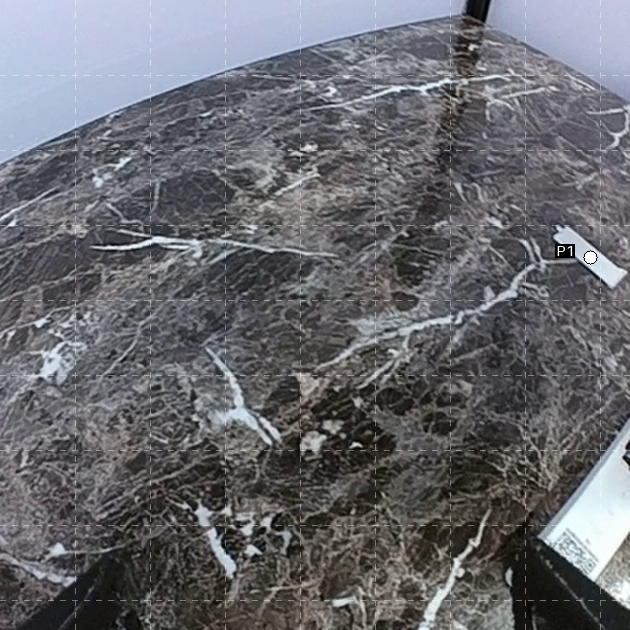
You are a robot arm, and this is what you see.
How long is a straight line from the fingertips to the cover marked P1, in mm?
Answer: 345 mm
